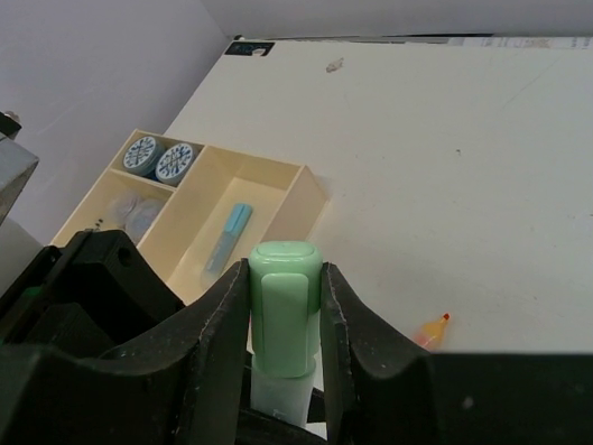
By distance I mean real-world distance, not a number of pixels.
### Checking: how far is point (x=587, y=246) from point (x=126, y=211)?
~55.2 cm

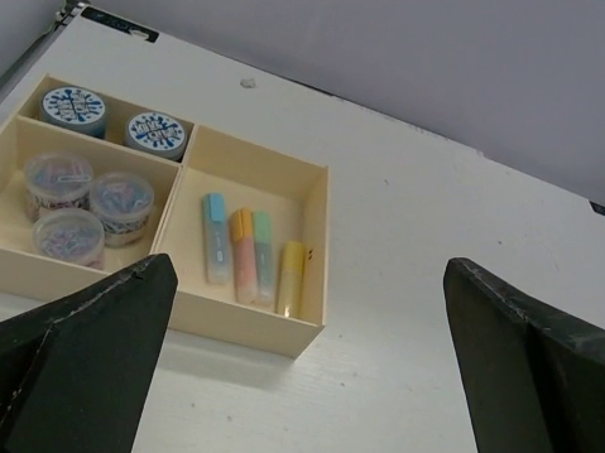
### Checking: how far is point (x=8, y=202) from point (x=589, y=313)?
~78.6 cm

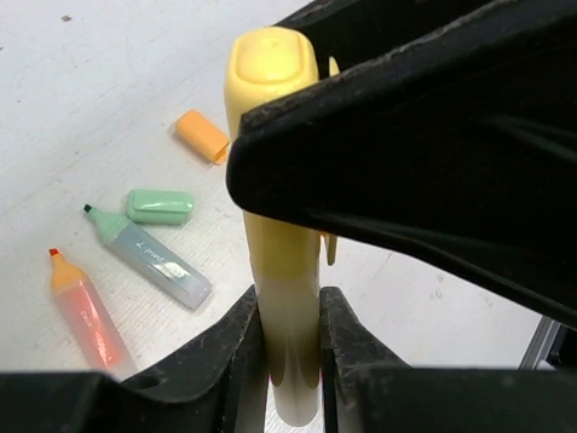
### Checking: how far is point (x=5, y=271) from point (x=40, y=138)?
~9.9 cm

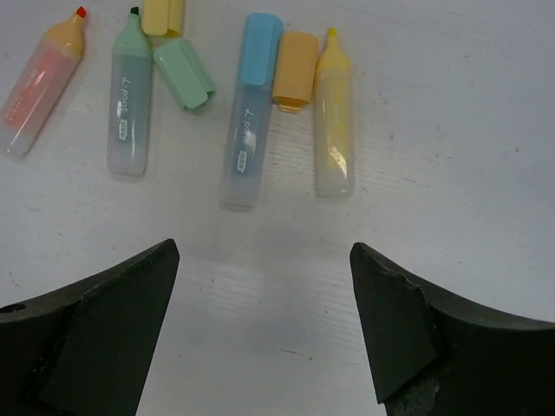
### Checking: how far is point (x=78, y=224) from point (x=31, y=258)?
~4.2 cm

